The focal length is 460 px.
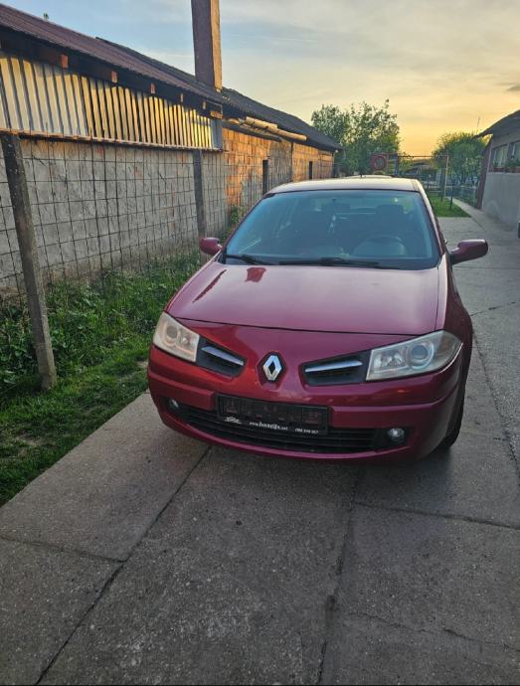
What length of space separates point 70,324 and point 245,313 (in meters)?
2.74

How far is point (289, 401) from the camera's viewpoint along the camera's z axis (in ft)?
7.02

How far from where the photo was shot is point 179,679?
1.55 metres

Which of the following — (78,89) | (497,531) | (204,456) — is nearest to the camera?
(497,531)

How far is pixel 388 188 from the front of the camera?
12.2 feet

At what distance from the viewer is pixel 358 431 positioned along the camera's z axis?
2.18 metres

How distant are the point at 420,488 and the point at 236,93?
21570 mm

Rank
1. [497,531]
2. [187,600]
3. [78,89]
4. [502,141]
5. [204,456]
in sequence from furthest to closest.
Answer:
1. [502,141]
2. [78,89]
3. [204,456]
4. [497,531]
5. [187,600]

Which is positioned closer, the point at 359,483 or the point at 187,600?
the point at 187,600

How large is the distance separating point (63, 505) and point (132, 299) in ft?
11.0

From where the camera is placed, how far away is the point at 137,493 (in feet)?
8.16

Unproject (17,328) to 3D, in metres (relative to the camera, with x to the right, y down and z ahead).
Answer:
(-2.19, -0.13, 4.14)

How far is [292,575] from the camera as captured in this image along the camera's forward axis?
1.96 meters

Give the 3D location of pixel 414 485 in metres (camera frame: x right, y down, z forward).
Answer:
(0.84, 0.78, 2.51)

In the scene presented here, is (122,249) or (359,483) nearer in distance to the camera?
(359,483)

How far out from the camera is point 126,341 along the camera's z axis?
4555 millimetres

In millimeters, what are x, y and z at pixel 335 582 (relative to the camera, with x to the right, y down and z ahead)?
(316, 1001, 1919)

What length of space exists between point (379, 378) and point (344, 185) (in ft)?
7.54

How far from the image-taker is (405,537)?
7.07ft

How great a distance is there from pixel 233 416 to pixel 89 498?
92 cm

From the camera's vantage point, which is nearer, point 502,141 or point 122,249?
point 122,249

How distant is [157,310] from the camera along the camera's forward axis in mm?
5277

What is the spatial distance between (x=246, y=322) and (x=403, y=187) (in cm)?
222
